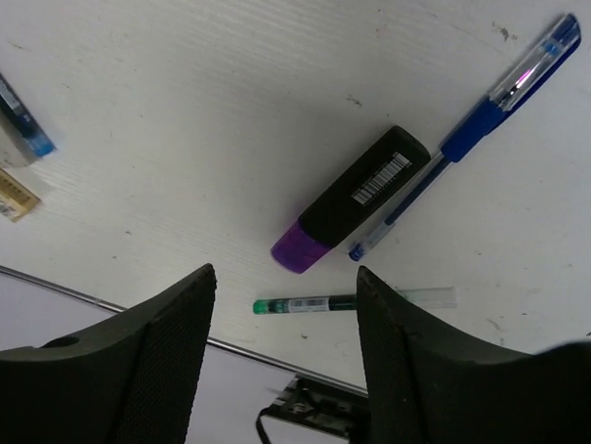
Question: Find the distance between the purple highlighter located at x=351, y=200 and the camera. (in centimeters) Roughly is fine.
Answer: Depth: 19 centimeters.

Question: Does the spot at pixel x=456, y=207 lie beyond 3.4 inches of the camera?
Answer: Yes

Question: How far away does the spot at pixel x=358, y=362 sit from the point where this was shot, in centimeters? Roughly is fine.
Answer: Somewhere near 32 centimeters.

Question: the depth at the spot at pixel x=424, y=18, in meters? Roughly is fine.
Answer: The camera is 0.15 meters from the spot at pixel x=424, y=18.

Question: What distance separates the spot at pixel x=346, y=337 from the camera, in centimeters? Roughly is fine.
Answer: It's roughly 30 centimeters from the lens.

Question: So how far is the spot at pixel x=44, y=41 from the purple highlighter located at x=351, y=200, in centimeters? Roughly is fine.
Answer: Just about 16 centimeters.

